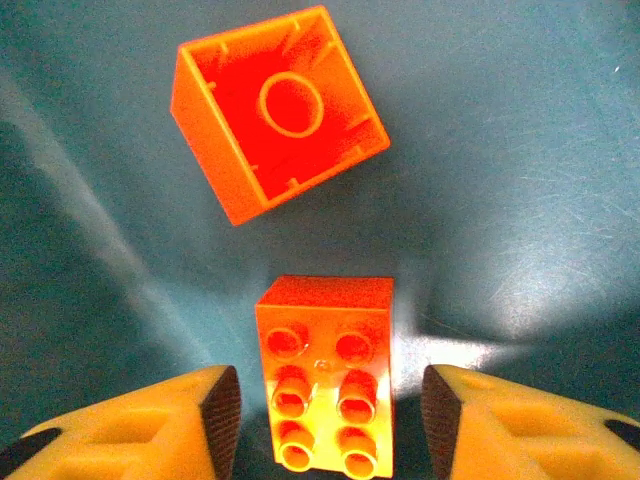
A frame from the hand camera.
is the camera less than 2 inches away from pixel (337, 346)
no
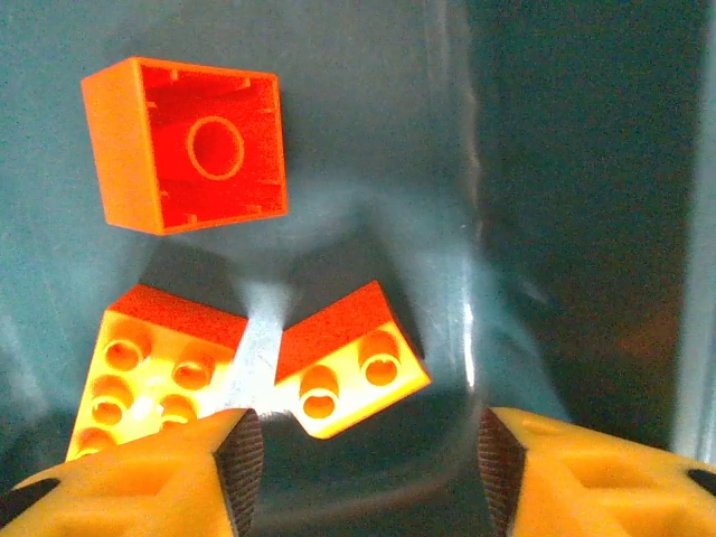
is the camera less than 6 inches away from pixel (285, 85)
yes
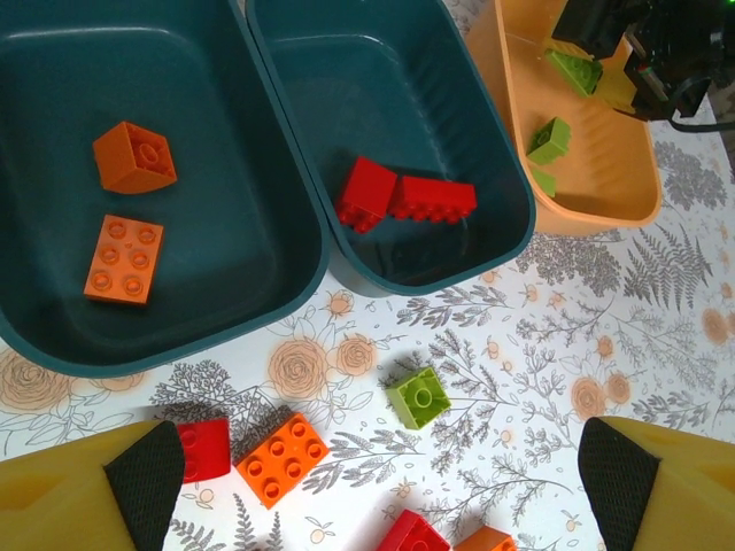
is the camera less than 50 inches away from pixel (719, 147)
yes
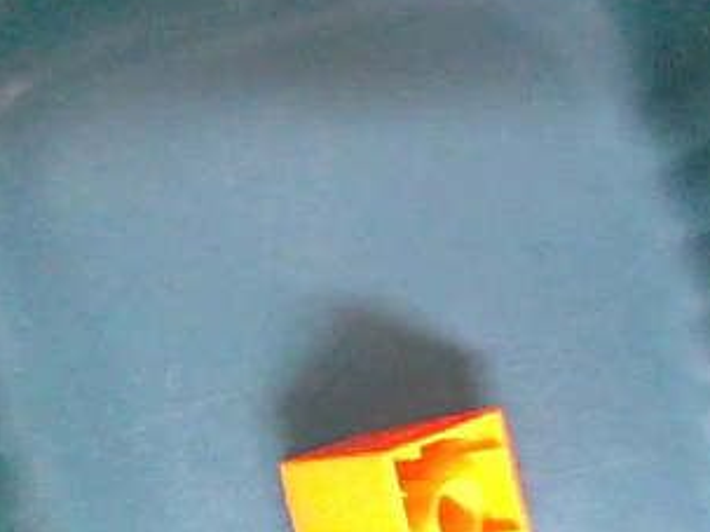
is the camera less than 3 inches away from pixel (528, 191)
no
